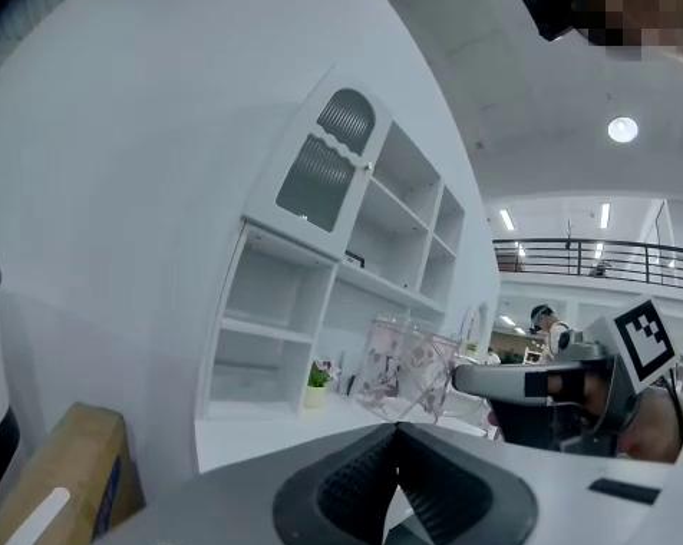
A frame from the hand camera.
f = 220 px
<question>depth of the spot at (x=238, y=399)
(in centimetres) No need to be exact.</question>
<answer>Roughly 59 centimetres.</answer>
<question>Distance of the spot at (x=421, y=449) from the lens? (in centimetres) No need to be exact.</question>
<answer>Roughly 7 centimetres.</answer>
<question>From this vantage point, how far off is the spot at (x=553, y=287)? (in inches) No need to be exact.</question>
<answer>Roughly 118 inches.</answer>
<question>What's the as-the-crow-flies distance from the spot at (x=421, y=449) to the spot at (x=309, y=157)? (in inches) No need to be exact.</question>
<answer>Roughly 27 inches.</answer>
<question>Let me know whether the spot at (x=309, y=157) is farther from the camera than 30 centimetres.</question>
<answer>Yes.</answer>
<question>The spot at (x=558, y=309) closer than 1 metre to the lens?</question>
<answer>No.</answer>
